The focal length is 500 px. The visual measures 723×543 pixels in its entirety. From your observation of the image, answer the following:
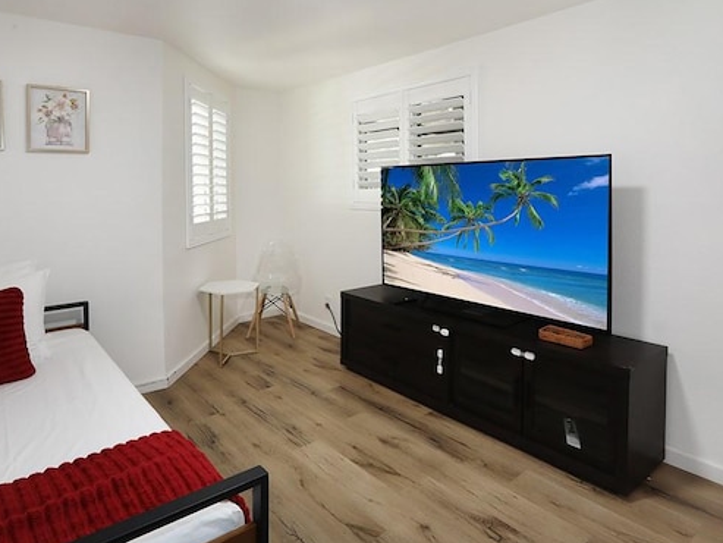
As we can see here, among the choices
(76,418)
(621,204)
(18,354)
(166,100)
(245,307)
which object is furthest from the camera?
(245,307)

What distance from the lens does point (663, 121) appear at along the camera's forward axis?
98.6 inches

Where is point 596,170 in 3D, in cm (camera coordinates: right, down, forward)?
(114, -49, 246)

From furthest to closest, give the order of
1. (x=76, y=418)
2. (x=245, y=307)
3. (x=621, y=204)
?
(x=245, y=307) > (x=621, y=204) > (x=76, y=418)

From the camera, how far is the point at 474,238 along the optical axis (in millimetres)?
3049

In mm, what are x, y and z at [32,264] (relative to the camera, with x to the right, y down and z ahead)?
(-1812, -37, 2670)

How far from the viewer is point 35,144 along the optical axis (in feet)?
9.44

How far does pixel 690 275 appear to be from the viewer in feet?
8.13

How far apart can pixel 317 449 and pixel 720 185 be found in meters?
2.35

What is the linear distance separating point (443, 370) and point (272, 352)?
1683 millimetres

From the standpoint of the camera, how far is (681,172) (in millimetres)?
2468

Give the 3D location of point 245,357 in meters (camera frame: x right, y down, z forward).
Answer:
(-0.96, 0.71, 4.08)

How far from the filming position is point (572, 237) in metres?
2.57

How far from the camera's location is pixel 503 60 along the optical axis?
124 inches

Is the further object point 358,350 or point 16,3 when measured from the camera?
point 358,350

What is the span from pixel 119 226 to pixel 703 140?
3.30m

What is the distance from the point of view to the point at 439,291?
3.31 meters

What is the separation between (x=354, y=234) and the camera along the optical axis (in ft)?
14.3

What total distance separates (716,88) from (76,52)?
11.3ft

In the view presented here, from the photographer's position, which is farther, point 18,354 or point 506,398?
point 506,398

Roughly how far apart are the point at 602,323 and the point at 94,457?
2259 millimetres

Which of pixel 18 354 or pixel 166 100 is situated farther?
pixel 166 100

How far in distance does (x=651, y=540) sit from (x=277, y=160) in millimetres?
4305
